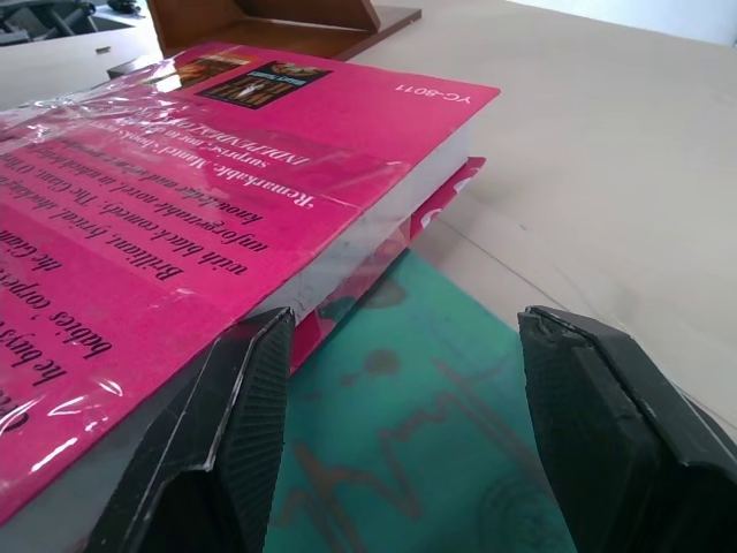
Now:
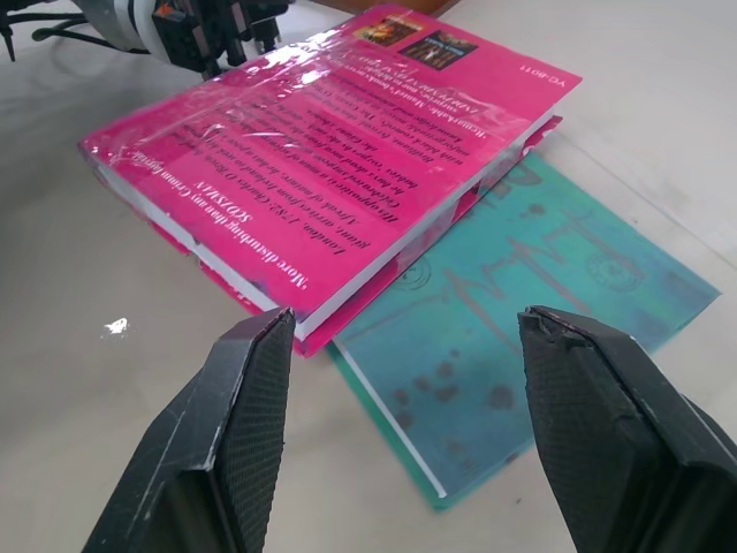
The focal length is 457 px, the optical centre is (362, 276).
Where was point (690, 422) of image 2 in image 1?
on the gripper
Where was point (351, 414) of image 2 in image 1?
out of view
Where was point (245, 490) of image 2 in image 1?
on the gripper
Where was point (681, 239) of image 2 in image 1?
hidden
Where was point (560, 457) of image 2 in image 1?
on the gripper
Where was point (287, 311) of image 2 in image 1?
on the gripper
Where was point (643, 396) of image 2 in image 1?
on the gripper
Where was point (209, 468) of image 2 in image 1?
on the gripper
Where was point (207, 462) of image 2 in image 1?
on the gripper
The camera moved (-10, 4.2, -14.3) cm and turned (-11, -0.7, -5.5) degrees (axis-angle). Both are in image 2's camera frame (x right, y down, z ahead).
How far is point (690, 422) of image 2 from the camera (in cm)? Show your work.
Match in image 1: it moves with the camera, so can't triangulate
Depth ≈ 6.1 cm
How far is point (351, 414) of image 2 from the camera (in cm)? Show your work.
Match in image 1: out of view, so can't triangulate
Depth ≈ 20.1 cm
